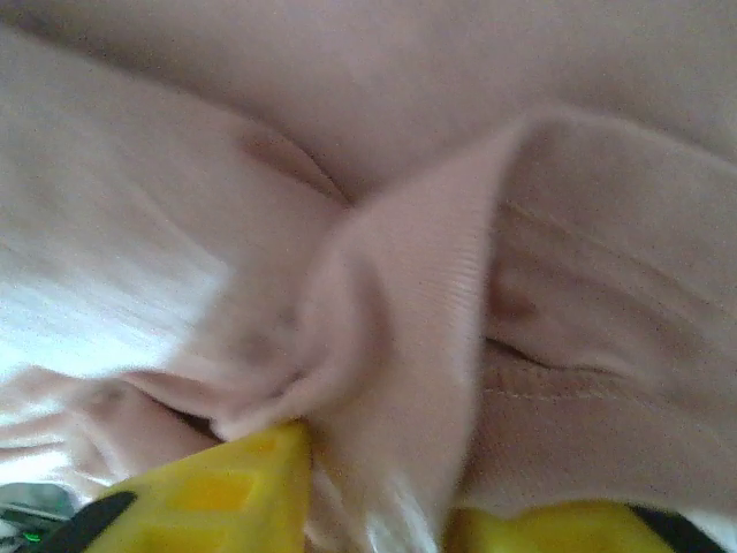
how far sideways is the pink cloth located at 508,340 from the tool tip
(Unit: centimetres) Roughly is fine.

It's 2 centimetres to the right.

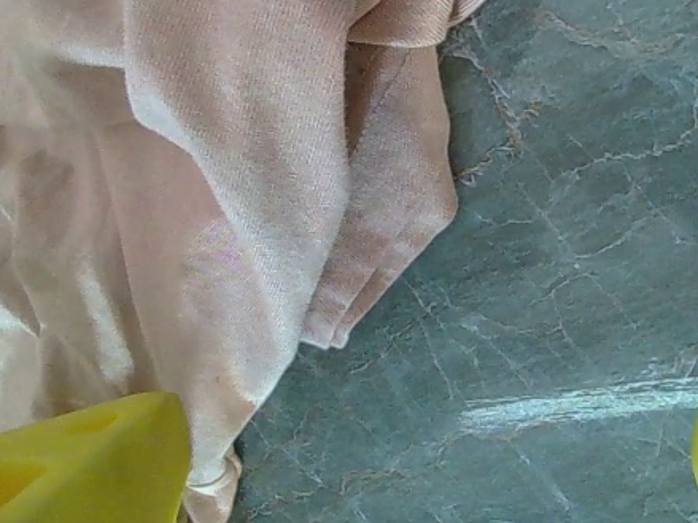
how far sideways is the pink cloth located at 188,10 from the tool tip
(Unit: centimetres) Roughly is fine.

It's 5 centimetres to the left.

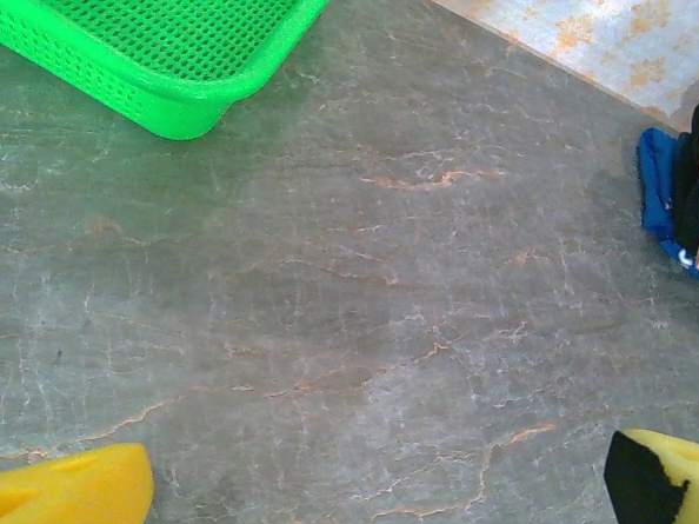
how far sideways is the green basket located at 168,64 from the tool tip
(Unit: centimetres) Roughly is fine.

It's 17 centimetres to the left.

